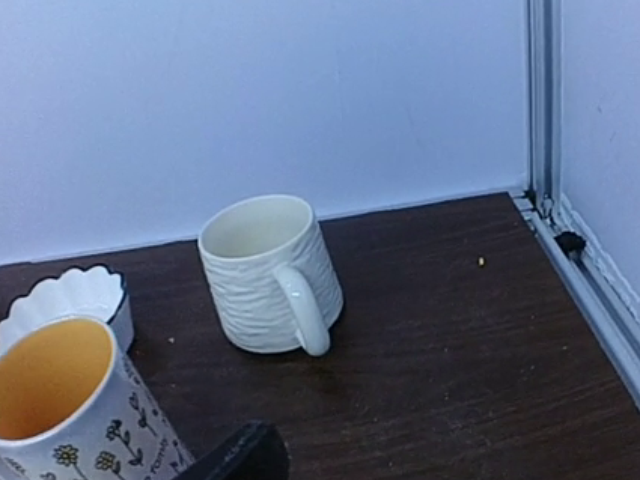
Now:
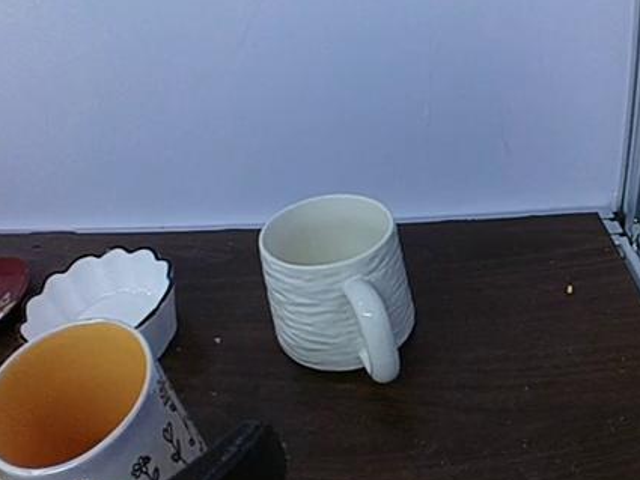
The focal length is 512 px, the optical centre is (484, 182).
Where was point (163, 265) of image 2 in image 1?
[116, 278]
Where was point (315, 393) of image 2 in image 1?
[261, 374]
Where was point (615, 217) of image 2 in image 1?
[526, 195]
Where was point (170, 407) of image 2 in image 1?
[134, 380]
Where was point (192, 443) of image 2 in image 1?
[155, 413]
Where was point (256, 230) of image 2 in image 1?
[196, 240]
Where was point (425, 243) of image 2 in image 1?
[349, 234]
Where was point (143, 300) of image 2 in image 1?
[101, 312]
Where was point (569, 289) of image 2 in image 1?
[481, 261]
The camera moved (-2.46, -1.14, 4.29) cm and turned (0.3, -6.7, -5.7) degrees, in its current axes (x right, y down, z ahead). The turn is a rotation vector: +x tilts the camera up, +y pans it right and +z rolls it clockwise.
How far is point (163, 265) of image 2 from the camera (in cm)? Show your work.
Same point in image 1: (116, 278)
Lens distortion: too large to triangulate
Depth by eye ≈ 34.3 cm
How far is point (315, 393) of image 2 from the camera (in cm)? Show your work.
Same point in image 1: (261, 374)
Lens distortion: too large to triangulate
Depth by eye ≈ 29.8 cm
